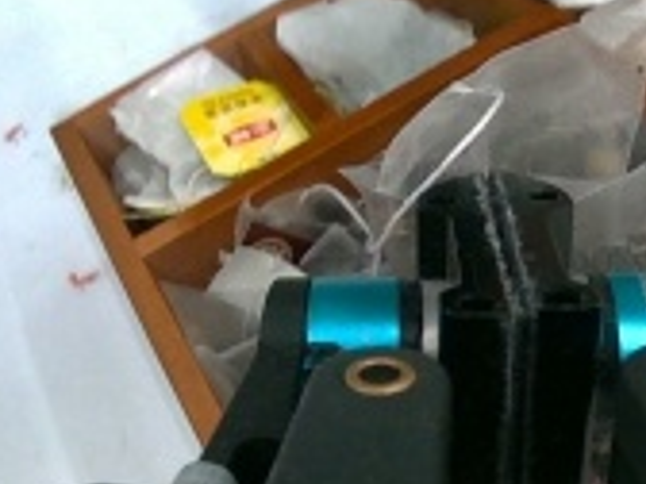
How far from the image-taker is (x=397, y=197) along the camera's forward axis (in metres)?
0.196

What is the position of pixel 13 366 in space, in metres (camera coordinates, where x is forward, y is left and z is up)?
(0.270, 0.095, -0.039)

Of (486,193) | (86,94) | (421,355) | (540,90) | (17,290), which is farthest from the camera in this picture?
(86,94)

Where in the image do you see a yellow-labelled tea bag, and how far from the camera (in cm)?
(244,124), 23.0 cm

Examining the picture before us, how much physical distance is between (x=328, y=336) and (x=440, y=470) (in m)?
0.033

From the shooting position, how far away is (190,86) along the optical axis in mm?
246

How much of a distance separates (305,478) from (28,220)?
27.3 centimetres

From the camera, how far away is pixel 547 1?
22.7 centimetres

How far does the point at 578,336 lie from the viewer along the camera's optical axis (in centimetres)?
8.6

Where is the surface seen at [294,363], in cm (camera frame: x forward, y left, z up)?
(9.2, 0.3, -1.3)

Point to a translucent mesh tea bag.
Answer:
(567, 101)

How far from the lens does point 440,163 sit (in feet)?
0.645

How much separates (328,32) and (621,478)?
18.9 centimetres

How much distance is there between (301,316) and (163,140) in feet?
0.484

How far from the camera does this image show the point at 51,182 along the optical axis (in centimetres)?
32.6

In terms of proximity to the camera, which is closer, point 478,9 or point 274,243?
point 274,243

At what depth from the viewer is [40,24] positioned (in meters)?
0.405

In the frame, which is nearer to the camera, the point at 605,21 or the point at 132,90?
the point at 605,21

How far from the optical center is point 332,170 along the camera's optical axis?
8.49 inches
